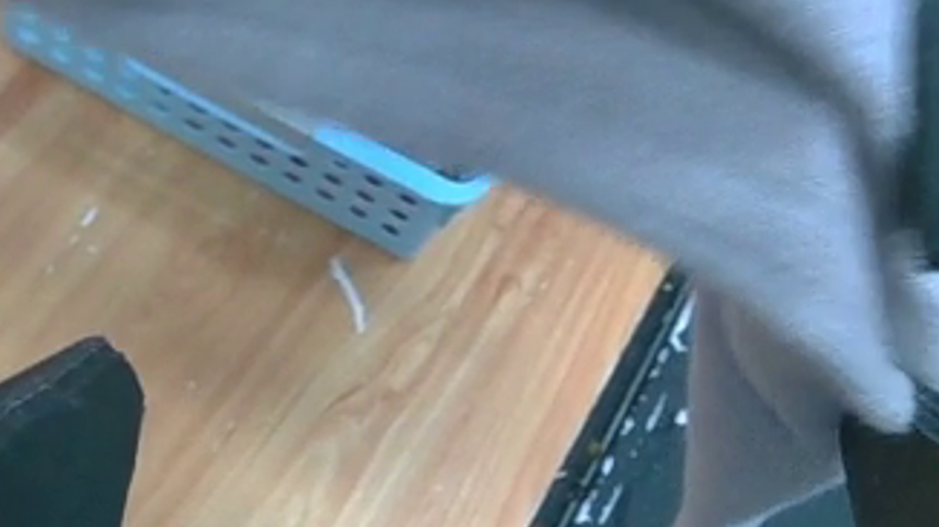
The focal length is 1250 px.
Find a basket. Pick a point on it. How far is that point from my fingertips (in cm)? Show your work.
Where the fingertips would meet: pixel (482, 378), depth: about 14.9 cm
Basket: pixel (361, 182), depth: about 48.3 cm
Forward = object depth - fingertip depth = 48.3 - 14.9 = 33.4 cm
Right of the fingertips: about -4.9 cm
Down from the fingertips: about -3.4 cm
Total distance = sqrt(forward^2 + right^2 + down^2) = sqrt(33.4^2 + (-4.9)^2 + (-3.4)^2) = 33.9 cm
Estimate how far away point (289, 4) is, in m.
0.097
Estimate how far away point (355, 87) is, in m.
0.101
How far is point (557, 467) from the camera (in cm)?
50.5
